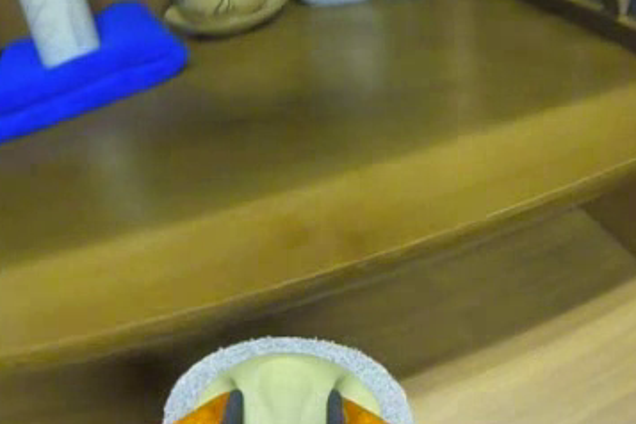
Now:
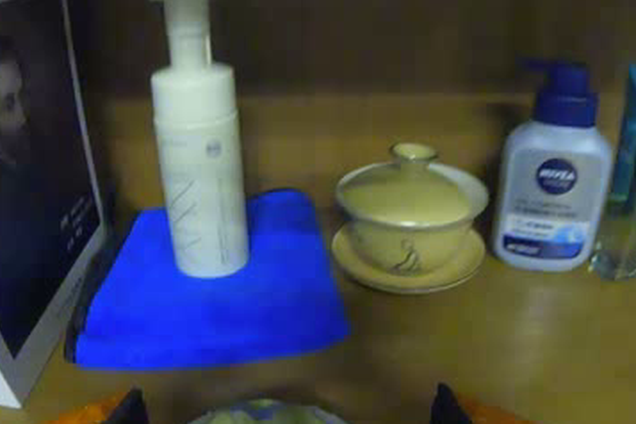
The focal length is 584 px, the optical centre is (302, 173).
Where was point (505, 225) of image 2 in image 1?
out of view
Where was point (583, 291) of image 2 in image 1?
[384, 12]
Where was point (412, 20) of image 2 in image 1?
out of view
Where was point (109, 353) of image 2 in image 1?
[1, 125]
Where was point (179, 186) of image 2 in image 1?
out of view
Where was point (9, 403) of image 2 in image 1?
out of view
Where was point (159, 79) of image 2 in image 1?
out of view
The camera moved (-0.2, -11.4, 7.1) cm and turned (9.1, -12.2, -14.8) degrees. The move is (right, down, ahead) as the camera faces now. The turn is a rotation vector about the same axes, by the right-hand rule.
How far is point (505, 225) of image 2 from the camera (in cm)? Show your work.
Match in image 1: out of view, so can't triangulate
Estimated depth ≈ 32.5 cm
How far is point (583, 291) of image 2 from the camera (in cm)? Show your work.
Match in image 1: (384, 12)
Lens distortion: too large to triangulate
Estimated depth ≈ 30.6 cm
